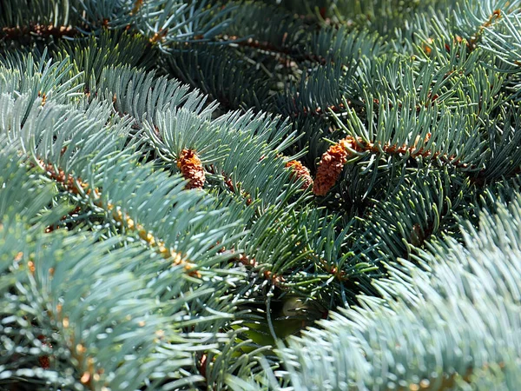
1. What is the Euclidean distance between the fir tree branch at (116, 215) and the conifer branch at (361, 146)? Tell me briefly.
That's roughly 12.1 centimeters.
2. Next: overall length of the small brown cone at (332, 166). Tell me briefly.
That's around 3.2 centimeters.
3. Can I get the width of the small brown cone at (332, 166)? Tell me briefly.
My estimate is 1.1 centimeters.
